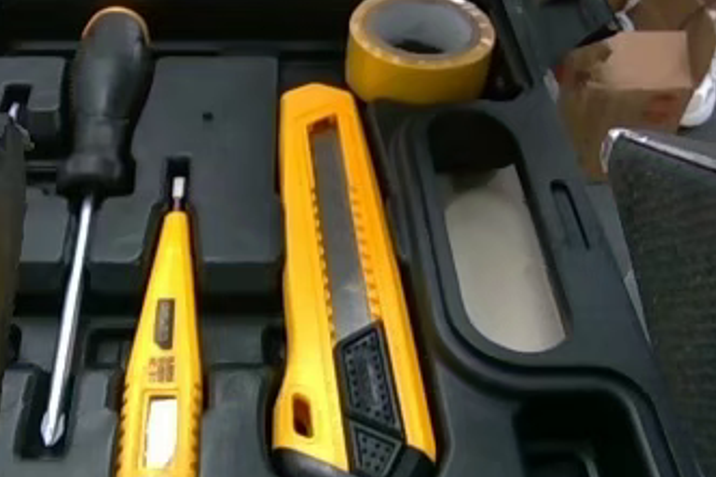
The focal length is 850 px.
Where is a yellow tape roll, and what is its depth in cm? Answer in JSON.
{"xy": [419, 42], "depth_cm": 26.6}
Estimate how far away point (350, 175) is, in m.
0.24
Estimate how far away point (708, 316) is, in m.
0.08
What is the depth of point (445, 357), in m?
0.19
